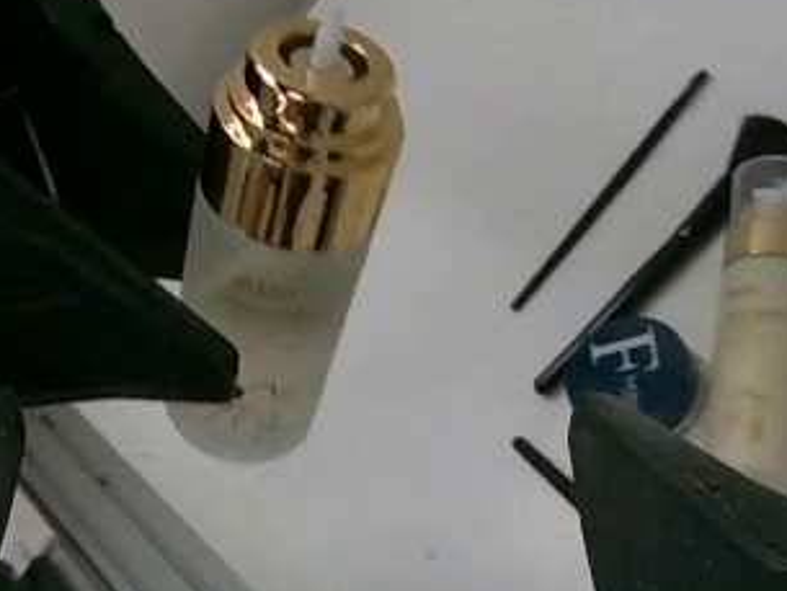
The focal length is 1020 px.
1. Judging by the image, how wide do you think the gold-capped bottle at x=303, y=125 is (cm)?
around 3.4 centimeters
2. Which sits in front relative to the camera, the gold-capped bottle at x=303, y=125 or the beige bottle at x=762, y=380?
the gold-capped bottle
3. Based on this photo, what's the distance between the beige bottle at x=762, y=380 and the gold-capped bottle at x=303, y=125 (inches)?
around 13.3 inches
